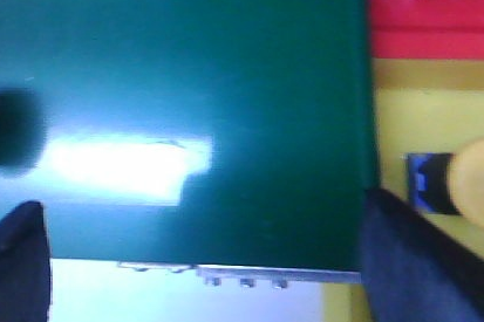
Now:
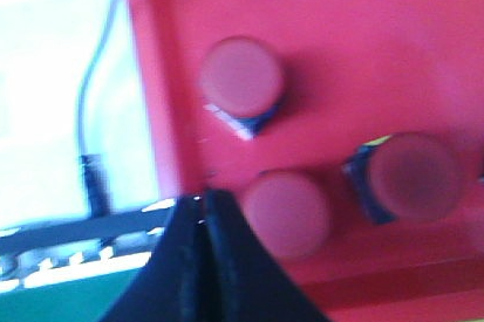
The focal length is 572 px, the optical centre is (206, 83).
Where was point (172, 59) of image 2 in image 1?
out of view
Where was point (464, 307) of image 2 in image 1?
out of view
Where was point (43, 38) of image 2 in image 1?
out of view
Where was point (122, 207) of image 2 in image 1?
out of view
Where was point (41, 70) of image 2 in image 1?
out of view
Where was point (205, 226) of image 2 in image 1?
on the gripper
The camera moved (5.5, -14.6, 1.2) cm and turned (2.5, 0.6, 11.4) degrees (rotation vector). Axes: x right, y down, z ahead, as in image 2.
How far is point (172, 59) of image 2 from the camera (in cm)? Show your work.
In image 1: out of view, so can't triangulate
Depth ≈ 32.9 cm
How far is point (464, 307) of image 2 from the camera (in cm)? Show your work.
In image 1: out of view, so can't triangulate
Depth ≈ 27.5 cm
